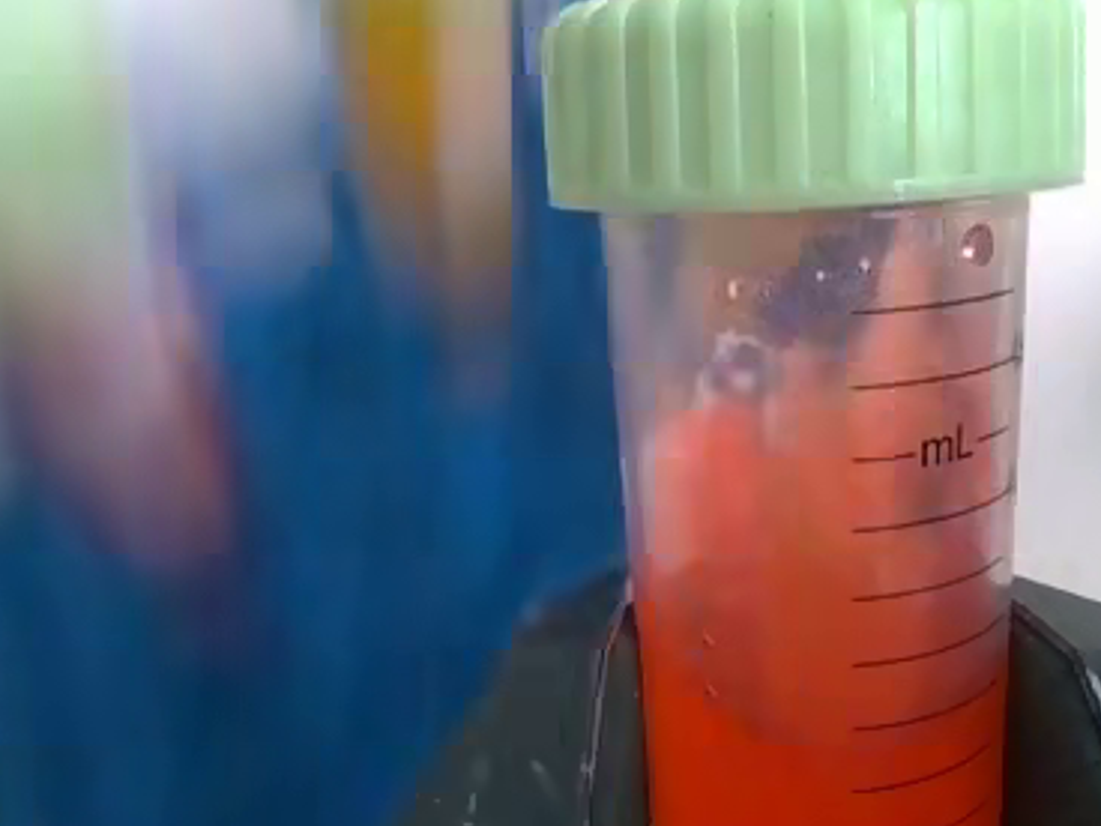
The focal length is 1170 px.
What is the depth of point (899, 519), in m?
0.073
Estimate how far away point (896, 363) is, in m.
0.071
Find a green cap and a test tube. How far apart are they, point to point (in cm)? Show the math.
Green cap: pixel (854, 88), depth ≈ 6.4 cm
Test tube: pixel (812, 160), depth ≈ 6.5 cm
Difference across the image ≈ 0.4 cm
Depth difference = 6.5 - 6.4 = 0.1 cm
Distance = √(difference across the image² + depth difference²) = √(0.4² + 0.1²) = 0.4 cm
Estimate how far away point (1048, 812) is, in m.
0.078
